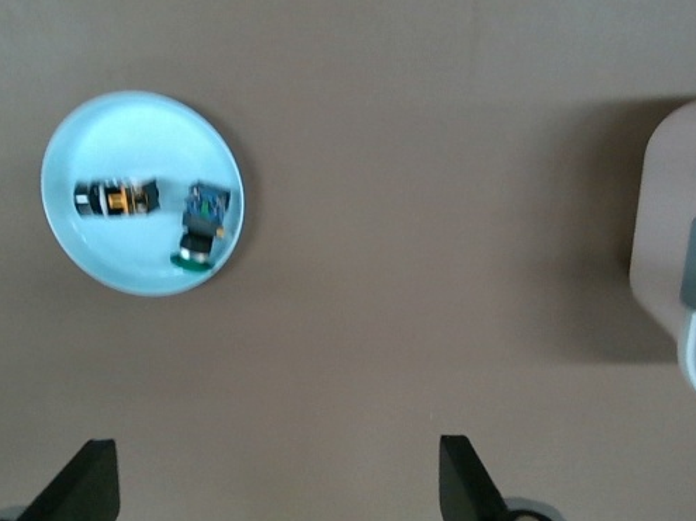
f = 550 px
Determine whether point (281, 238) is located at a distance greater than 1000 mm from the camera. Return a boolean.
False

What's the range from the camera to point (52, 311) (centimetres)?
53.2 cm.

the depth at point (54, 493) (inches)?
4.6 in.

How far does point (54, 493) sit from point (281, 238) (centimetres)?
40.0 cm.

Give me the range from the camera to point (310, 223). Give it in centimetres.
50.7 cm.

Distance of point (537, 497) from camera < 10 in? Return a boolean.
False

